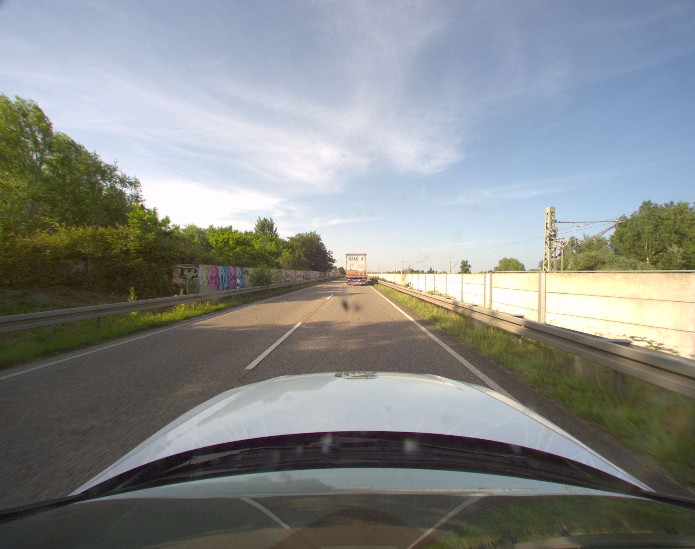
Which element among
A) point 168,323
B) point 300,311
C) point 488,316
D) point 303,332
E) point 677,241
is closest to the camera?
point 488,316

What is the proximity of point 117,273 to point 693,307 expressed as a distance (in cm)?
2260

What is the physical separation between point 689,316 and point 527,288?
608 cm

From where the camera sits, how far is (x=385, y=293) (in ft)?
64.3

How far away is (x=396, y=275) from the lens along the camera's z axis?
64.3 metres

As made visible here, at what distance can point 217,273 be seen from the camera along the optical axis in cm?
1651

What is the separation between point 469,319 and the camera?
24.3 feet

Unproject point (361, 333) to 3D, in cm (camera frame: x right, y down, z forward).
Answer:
(24, 154, 672)

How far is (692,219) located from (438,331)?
72.8 m

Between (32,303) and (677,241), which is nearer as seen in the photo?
(32,303)

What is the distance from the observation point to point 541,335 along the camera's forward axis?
412cm

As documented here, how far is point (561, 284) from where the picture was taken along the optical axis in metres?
12.7

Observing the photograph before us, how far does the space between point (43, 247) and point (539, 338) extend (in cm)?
1637

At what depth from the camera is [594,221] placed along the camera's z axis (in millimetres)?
15519

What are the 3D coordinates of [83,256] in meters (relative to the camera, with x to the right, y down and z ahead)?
(-11.38, -0.67, 11.00)

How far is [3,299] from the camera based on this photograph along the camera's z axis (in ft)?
25.4

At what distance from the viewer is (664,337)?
954 centimetres

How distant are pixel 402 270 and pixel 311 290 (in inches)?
1831

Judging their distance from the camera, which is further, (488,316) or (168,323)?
(168,323)

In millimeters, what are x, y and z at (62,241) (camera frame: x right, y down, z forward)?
(-12039, -1268, 10797)

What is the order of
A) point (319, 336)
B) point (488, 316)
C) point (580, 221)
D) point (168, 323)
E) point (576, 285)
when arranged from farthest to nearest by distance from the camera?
point (580, 221) > point (576, 285) > point (168, 323) > point (319, 336) > point (488, 316)

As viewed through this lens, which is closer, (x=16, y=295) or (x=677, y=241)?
(x=16, y=295)

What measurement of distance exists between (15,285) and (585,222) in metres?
26.9
